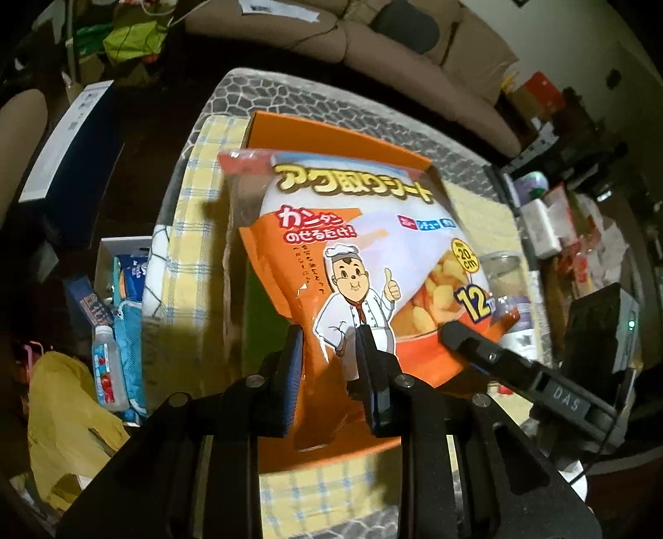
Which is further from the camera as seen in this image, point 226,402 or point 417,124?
point 417,124

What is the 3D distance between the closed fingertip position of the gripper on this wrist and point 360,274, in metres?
0.036

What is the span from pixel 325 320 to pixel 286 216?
0.063m

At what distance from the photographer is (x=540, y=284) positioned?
54.3cm

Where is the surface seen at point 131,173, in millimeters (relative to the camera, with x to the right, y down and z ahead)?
(-613, -292, 577)

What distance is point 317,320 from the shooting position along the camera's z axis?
0.121 m

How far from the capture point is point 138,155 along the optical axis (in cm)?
60.0

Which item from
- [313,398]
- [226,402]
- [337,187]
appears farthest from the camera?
[337,187]

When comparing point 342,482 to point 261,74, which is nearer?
point 342,482

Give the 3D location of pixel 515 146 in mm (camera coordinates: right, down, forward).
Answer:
(1113, -717, 1098)

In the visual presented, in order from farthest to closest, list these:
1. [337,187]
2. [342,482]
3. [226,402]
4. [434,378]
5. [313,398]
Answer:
[342,482], [337,187], [434,378], [313,398], [226,402]

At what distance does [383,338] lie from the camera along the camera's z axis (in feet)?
0.418

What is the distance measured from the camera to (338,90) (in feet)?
1.428

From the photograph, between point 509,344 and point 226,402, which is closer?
point 226,402

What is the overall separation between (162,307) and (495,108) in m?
2.022

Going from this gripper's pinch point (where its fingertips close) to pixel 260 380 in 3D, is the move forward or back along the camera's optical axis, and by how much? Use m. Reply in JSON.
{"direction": "back", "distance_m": 0.057}

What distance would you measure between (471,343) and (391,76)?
1001 millimetres

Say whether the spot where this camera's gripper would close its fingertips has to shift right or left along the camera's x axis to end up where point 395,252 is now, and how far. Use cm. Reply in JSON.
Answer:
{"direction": "right", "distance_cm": 4.2}

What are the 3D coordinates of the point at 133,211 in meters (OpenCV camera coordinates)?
(-0.553, -0.157, 0.555)

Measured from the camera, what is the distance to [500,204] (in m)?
0.555

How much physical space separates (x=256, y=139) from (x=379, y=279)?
19.7cm

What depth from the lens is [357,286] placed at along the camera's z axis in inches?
5.30

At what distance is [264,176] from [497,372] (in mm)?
191

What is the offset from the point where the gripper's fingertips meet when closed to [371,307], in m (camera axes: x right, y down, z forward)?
(0.022, -0.014, 0.002)

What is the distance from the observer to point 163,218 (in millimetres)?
221

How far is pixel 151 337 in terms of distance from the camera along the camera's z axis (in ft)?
0.597

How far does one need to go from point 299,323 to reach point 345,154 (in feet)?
0.716
